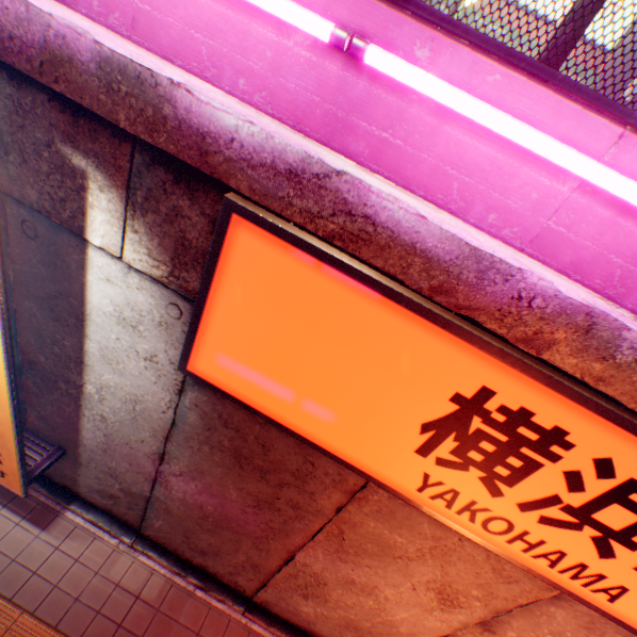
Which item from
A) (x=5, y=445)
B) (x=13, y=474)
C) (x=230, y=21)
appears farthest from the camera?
(x=13, y=474)

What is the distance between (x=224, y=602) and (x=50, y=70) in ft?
21.8

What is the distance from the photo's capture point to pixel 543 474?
2.46 m

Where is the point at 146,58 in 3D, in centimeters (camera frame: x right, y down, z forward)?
(-102, -155, 202)

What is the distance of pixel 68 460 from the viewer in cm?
478

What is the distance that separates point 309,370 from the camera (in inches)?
103

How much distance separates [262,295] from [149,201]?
1068 mm

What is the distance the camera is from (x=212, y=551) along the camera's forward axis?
481 cm

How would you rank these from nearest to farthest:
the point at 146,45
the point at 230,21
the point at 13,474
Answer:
1. the point at 230,21
2. the point at 146,45
3. the point at 13,474

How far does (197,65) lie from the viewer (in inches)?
90.4

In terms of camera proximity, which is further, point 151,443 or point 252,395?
point 151,443

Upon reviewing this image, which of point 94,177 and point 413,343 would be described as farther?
point 94,177

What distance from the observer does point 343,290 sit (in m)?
2.23

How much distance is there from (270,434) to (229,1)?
329 centimetres

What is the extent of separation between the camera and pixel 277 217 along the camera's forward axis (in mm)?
2241

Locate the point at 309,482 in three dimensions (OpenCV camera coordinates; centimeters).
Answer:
(-10, 169, 349)

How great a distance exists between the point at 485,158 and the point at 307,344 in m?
1.65

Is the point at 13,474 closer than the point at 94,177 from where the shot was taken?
No

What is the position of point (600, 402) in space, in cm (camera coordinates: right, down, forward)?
(171, 51, 212)

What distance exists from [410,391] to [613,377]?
3.70 ft

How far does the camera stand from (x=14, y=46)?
6.68 ft

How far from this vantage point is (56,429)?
4.47 meters

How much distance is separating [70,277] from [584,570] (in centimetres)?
503
